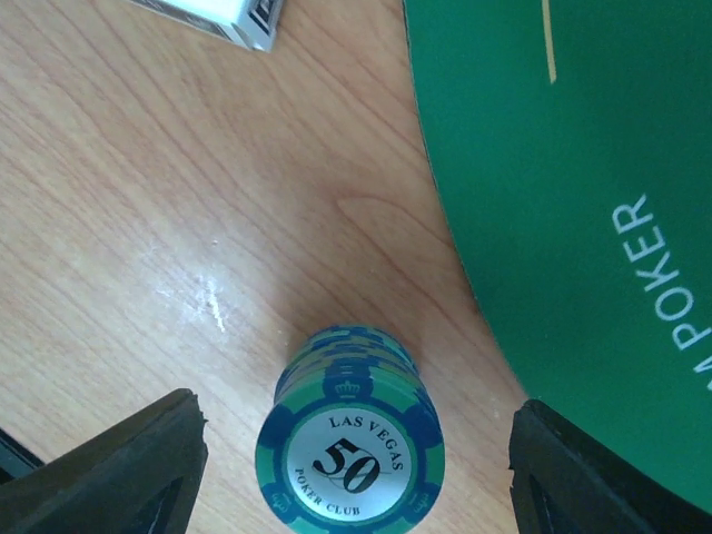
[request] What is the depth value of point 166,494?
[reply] 0.081 m
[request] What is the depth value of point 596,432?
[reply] 0.129 m
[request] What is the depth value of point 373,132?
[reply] 0.118 m
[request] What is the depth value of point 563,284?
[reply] 0.122 m
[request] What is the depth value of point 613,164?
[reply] 0.117 m
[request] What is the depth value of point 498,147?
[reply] 0.117 m
